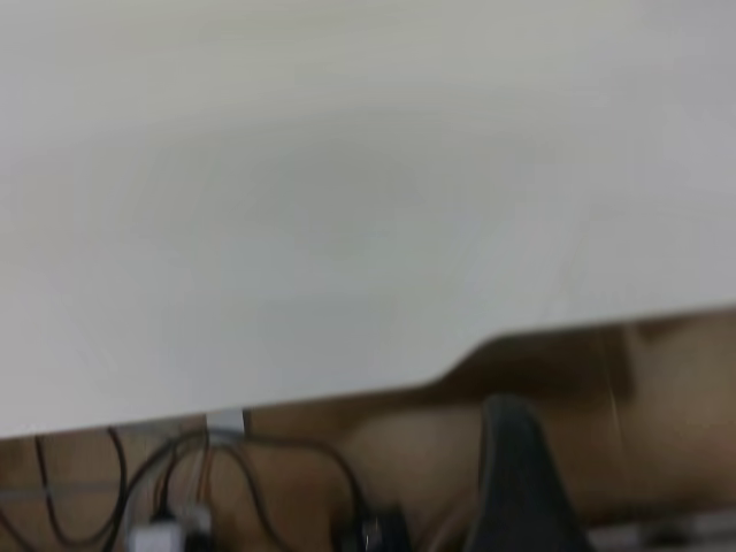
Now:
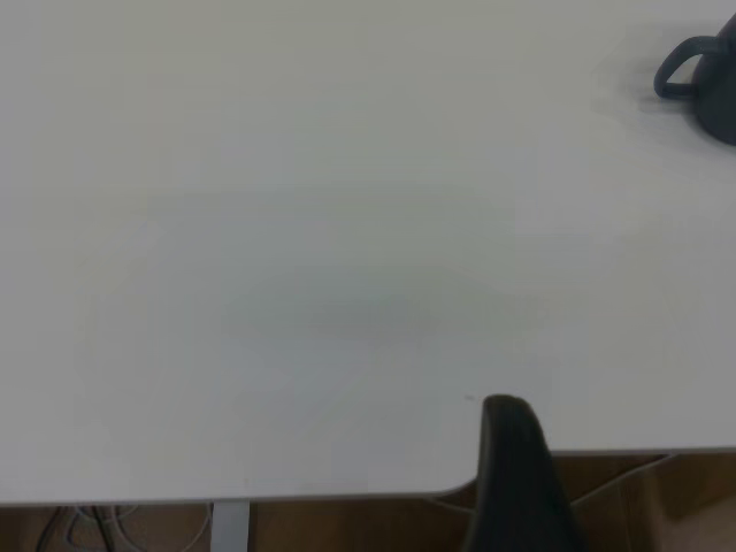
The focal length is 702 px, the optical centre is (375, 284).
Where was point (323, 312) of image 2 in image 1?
[280, 205]
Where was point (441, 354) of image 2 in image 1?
[409, 240]
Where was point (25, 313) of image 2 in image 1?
out of view
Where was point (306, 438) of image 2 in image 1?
[277, 341]
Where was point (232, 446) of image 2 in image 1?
[201, 357]
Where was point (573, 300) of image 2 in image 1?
[546, 166]
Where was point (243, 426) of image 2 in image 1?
[209, 335]
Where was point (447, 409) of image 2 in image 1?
[420, 297]
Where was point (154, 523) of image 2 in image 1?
hidden
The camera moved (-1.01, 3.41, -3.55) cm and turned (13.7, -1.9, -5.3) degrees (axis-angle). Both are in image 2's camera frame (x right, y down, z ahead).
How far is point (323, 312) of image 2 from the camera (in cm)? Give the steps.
Match in image 1: (280, 205)
Lens distortion: small
Corrected for the turn = (280, 205) rotated by (-13.7, 1.9, 5.3) degrees = (304, 366)
Parallax in y = 366 - 312 = 54 px
Pixels from centre = 366 - 284 = 82 px
Depth = (focal length * move down - pixels from centre * move ahead) / parallax = (702 * 3.41 - 82 * (-3.55)) / 54 = (2393.82 - (-291.1)) / 54 = 2684.92 / 54 = 49.7 cm
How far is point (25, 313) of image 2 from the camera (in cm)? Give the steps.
Match in image 1: out of view, so can't triangulate
Depth by eye: about 49.3 cm
